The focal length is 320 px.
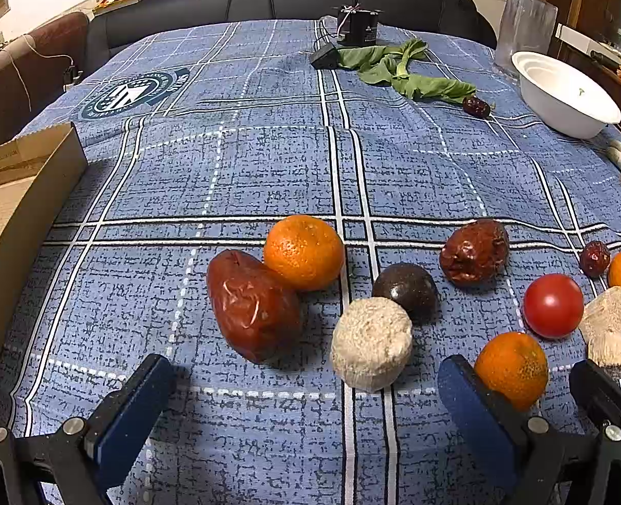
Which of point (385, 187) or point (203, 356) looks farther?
point (385, 187)

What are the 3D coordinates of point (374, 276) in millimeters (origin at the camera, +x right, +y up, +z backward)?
(28, -10, -137)

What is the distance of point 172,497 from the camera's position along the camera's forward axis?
77mm

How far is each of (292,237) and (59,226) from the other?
6.38 inches

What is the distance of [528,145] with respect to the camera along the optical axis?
0.719 ft

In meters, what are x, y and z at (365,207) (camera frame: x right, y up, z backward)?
(0.029, 0.023, -0.163)

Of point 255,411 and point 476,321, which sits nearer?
point 255,411

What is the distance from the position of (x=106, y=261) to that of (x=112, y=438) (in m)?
0.108

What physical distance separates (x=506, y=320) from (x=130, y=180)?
0.760 feet

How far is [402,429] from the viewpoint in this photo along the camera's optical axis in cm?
9.5

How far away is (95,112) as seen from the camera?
0.266 meters

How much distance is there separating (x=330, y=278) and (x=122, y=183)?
15.7 cm

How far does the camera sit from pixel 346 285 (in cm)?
13.4

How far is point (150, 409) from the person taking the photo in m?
0.083

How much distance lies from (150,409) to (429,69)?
41.4 centimetres

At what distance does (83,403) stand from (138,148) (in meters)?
0.175

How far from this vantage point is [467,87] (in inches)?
10.16

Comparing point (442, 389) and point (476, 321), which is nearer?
point (442, 389)

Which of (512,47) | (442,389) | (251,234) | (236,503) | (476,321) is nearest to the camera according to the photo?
(236,503)

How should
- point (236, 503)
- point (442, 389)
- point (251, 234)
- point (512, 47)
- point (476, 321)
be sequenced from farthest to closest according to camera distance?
point (512, 47) > point (251, 234) > point (476, 321) > point (442, 389) > point (236, 503)

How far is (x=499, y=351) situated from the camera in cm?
9.2

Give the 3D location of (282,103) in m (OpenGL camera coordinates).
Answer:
(-0.022, 0.123, -0.239)

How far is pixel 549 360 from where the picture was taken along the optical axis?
0.108m
